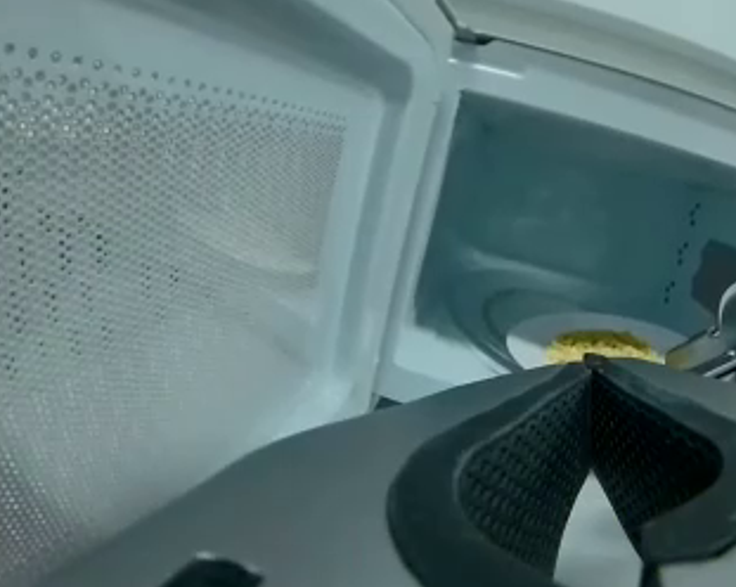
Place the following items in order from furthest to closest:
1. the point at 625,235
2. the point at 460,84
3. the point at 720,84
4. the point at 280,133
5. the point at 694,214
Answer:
the point at 720,84, the point at 625,235, the point at 694,214, the point at 460,84, the point at 280,133

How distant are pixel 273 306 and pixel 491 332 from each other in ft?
0.72

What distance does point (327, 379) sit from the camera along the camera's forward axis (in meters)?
0.19

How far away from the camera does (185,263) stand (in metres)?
0.09

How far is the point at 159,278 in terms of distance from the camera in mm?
84

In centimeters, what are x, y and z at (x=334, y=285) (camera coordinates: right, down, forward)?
(-1.5, -0.3, 16.6)

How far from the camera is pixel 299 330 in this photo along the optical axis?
0.506 feet

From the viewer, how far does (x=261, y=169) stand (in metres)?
0.10

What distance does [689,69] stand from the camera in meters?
0.71

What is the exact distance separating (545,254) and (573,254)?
0.127 feet

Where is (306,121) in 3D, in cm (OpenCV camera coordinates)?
(-2.1, -5.2, 10.5)

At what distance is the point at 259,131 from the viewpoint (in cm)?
9.1

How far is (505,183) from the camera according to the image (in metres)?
0.41

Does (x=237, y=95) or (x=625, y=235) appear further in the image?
(x=625, y=235)

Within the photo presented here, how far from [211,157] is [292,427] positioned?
0.411 ft

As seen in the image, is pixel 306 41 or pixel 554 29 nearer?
pixel 306 41

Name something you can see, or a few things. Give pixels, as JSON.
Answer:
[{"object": "door", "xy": [36, 263]}, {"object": "plate", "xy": [536, 344]}]

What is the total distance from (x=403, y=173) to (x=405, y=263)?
62 millimetres
